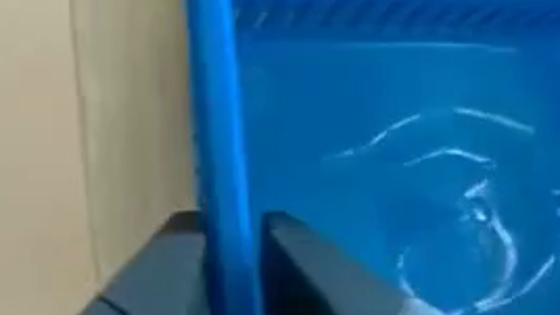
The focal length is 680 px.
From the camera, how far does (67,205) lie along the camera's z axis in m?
0.290

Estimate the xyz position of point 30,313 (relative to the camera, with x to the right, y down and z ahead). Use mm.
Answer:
(-107, 67, 279)

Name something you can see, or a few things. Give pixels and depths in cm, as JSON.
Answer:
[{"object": "blue basket", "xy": [500, 203], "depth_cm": 18.5}]

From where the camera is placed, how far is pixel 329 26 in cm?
16.4

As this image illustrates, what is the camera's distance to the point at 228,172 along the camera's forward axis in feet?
0.330

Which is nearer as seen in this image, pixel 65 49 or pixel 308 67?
pixel 308 67

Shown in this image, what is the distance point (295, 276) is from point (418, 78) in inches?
4.12

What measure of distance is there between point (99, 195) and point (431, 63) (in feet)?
0.299

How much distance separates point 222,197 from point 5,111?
218 mm

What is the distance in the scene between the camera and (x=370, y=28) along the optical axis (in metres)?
0.169

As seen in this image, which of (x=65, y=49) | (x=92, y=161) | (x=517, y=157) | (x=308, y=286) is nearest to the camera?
(x=308, y=286)

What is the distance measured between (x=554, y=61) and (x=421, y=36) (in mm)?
42

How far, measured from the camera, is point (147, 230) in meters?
0.159

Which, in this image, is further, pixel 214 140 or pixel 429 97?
pixel 429 97

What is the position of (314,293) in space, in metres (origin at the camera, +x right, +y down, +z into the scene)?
(0.004, 0.016, 0.080)

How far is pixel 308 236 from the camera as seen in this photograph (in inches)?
3.80

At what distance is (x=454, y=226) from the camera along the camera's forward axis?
0.586ft

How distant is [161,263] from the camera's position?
8.3 cm
